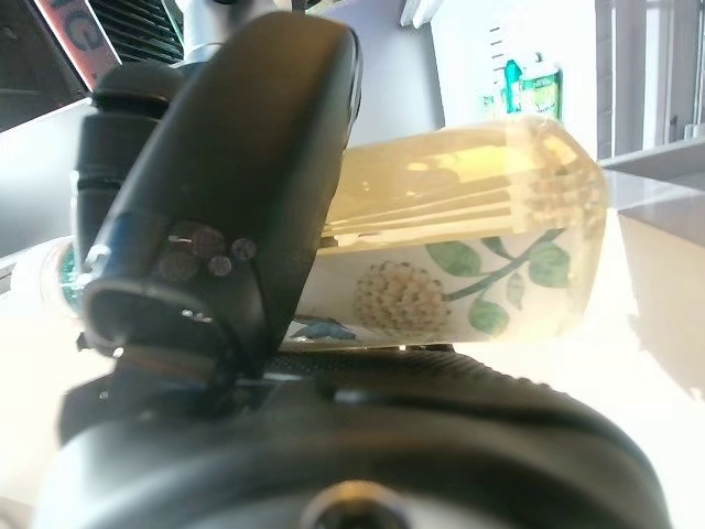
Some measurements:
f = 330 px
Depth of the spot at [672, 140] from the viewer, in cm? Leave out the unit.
35.9

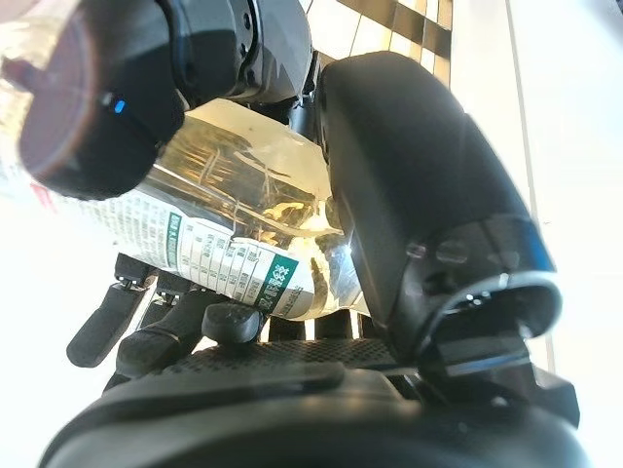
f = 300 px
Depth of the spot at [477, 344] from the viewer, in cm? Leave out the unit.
4.9

